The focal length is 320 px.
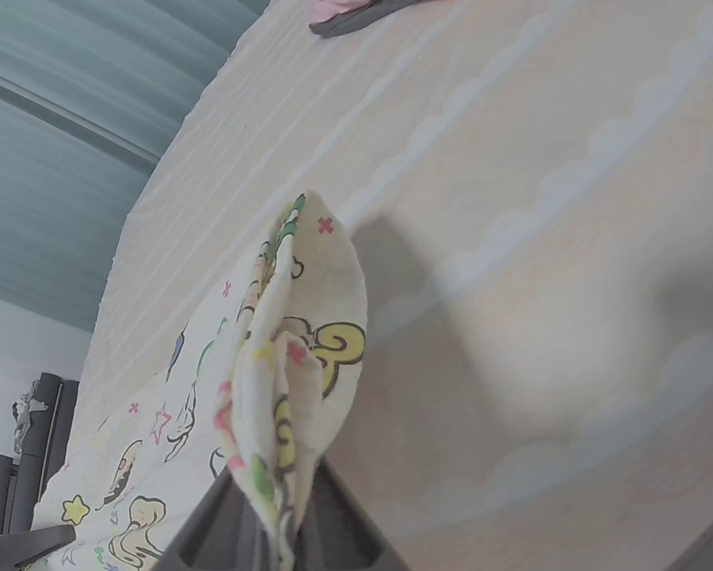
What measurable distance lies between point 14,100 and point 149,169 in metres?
0.75

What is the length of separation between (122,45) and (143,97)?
247 mm

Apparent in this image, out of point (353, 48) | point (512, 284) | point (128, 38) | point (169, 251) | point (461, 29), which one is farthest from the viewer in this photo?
point (128, 38)

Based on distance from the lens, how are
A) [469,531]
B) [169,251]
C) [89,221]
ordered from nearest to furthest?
[469,531] < [169,251] < [89,221]

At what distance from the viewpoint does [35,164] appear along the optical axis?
0.99 m

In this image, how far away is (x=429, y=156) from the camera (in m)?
0.16

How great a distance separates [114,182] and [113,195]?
7.9 cm

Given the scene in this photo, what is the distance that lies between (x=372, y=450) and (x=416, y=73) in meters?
0.22

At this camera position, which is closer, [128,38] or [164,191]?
[164,191]

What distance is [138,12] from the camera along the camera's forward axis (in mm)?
812

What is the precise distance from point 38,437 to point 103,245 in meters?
1.32

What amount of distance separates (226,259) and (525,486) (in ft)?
0.90

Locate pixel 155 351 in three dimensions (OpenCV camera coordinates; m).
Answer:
(-0.236, 0.082, 0.329)

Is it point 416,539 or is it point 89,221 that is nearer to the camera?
point 416,539

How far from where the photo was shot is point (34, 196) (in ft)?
3.55

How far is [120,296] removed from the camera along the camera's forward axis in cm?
62.9

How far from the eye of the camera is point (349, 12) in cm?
27.5

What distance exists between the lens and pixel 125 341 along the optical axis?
451mm

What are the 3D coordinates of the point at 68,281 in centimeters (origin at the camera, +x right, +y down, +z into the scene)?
(-181.0, -2.1, 151.6)

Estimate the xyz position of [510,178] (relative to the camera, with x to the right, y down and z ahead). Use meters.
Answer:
(0.066, -0.044, 0.131)

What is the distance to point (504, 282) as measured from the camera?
12.0 cm

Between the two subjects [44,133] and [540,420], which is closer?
[540,420]

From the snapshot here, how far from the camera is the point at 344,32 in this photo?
29.4 centimetres
